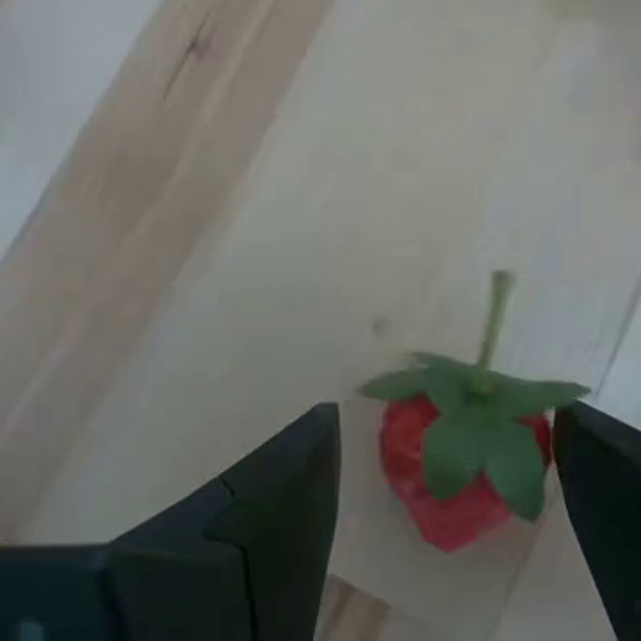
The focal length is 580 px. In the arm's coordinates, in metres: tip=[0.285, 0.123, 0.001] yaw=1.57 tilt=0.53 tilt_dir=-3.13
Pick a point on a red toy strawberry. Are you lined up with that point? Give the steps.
Red toy strawberry: pixel (465, 433)
Where the gripper would land: (449, 422)
Gap right in the picture: about 0.002 m
Gap up in the picture: about -0.002 m
Picture right, in the arm's axes = (cos(yaw), sin(yaw)) = (cos(1.57), sin(1.57)) = (0.001, 1.000)
Picture up, in the arm's axes = (-sin(yaw), cos(yaw)) = (-1.000, 0.001)
Move = gap right * picture right + gap up * picture up = 0.002 * (0.001, 1.000) + (-0.002) * (-1.000, 0.001) = (0.002, 0.002) m
Goal = tip + move = (0.285, 0.123) + (0.002, 0.002) = (0.287, 0.125) m
Distance to move = sqrt(0.002^2 + 0.002^2) = 0.003 m
Lined up (within 0.02 m)? 0.003 < 0.02, so yes
